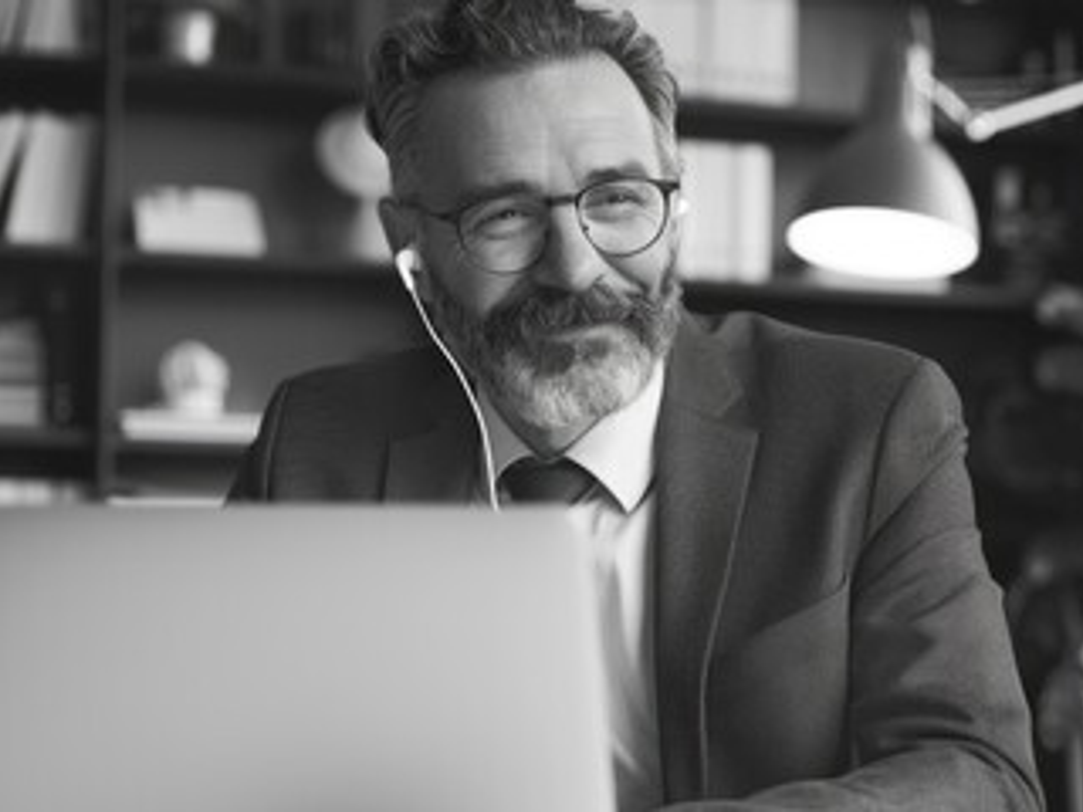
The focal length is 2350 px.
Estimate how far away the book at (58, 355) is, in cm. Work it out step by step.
Opposite edges: (58, 283), (59, 427)
True size: about 27.1 cm
Apparent size = sqrt((59 - 58)^2 + (427 - 283)^2) = 144 px
Distance = focal length * true size / apparent size = 2350 * 27.1 / 144 = 442.3 cm
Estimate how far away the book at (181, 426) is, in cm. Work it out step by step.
Opposite edges: (120, 423), (258, 432)
True size: about 25.4 cm
Apparent size = sqrt((258 - 120)^2 + (432 - 423)^2) = 138 px
Distance = focal length * true size / apparent size = 2350 * 25.4 / 138 = 432.5 cm
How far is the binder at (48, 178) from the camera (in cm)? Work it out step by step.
Opposite edges: (63, 115), (41, 245)
True size: about 24.4 cm
Apparent size = sqrt((63 - 41)^2 + (245 - 115)^2) = 132 px
Distance = focal length * true size / apparent size = 2350 * 24.4 / 132 = 434.4 cm
